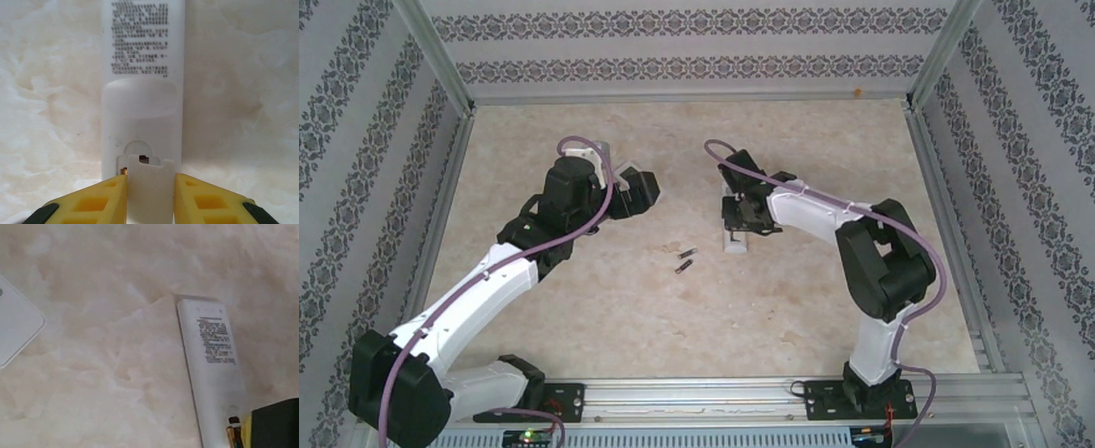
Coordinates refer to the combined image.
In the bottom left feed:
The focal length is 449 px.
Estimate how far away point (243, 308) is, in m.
0.450
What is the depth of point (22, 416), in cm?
29.6
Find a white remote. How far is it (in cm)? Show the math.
Pixel: (216, 402)
Edge pixels: (195, 411), (247, 401)
Span in pixels = sqrt((247 - 195)^2 + (411 - 401)^2) = 53 px
True span ≈ 4.6 cm
Depth = focal length * true span / span in pixels = 449 * 4.6 / 53 = 39.0 cm
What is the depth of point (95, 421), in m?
0.321
